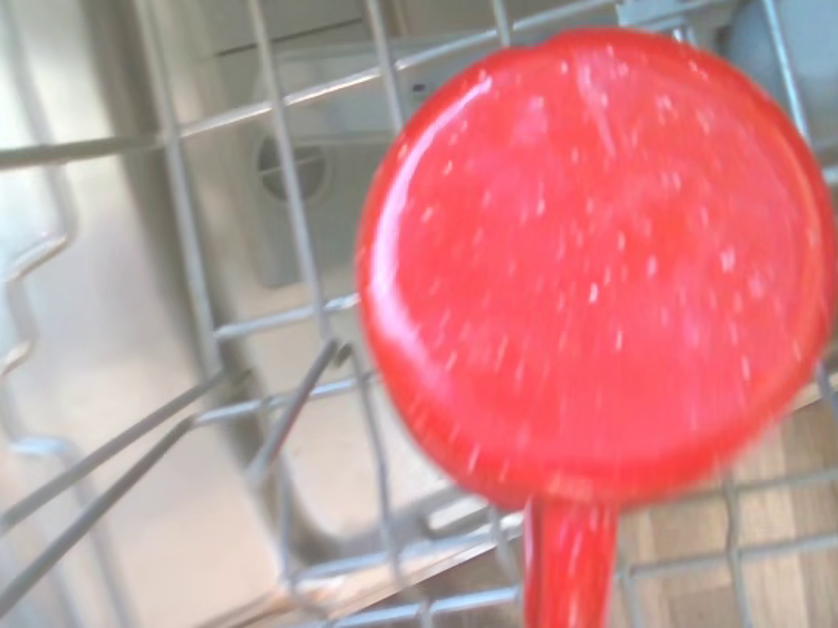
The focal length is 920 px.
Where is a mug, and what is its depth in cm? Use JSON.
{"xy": [602, 265], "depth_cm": 16.0}
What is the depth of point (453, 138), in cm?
16.9
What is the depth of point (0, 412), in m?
0.41
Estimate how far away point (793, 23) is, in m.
0.25
